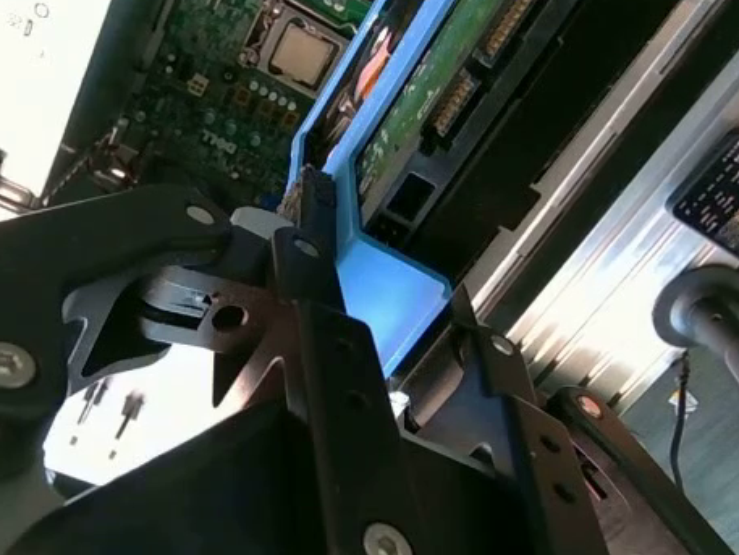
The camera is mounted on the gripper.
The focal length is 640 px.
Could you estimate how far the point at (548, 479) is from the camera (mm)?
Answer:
89
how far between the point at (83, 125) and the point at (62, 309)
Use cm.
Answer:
30.8
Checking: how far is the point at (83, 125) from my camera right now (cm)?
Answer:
34.4
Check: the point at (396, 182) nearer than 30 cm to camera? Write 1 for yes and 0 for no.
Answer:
1
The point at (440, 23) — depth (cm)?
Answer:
14.2
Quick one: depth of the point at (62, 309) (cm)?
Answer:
7.6
